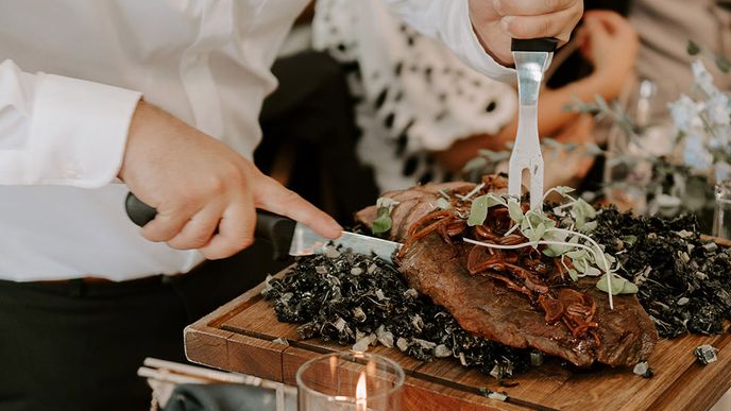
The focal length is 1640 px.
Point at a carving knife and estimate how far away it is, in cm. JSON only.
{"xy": [284, 233], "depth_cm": 137.0}
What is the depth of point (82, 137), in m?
1.363
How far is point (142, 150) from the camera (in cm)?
136.1
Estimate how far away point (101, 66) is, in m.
1.633
